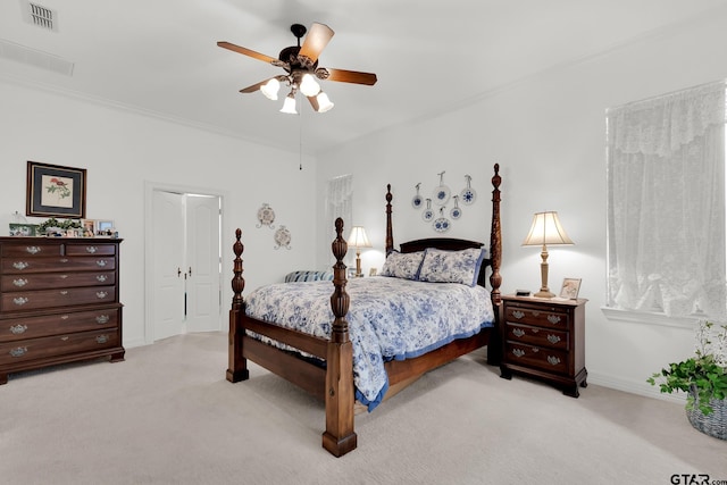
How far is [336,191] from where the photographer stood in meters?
5.92

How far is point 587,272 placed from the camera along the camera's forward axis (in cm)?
320

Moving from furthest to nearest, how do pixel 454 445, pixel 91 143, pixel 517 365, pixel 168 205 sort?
1. pixel 168 205
2. pixel 91 143
3. pixel 517 365
4. pixel 454 445

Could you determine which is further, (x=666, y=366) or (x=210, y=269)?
(x=210, y=269)

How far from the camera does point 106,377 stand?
10.9ft

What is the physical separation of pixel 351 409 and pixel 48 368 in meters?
3.47

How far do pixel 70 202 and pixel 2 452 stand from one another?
9.05ft

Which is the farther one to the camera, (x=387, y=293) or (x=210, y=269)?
(x=210, y=269)

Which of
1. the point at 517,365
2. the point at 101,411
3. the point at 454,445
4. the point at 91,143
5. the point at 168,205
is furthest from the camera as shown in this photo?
the point at 168,205

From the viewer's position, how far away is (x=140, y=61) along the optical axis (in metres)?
3.23

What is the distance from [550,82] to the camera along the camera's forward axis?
3.48 meters

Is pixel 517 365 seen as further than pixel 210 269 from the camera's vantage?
No

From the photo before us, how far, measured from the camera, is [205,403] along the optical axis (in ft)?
9.01

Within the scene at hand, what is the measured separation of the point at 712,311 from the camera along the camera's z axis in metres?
2.58

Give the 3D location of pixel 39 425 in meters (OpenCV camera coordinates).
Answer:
(-2.26, 1.28, 2.41)

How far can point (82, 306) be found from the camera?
3.61 m

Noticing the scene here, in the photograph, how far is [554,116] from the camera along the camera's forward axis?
3.45 m

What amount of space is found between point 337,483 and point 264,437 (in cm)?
67

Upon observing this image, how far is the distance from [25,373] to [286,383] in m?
2.66

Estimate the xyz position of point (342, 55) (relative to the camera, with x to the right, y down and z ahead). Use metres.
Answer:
(-0.19, -1.68, 3.10)

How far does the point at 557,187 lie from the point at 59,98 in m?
5.45

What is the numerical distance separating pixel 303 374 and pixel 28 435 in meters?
1.81

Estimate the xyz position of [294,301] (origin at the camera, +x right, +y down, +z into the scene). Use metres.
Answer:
(-0.54, 0.46, 2.69)
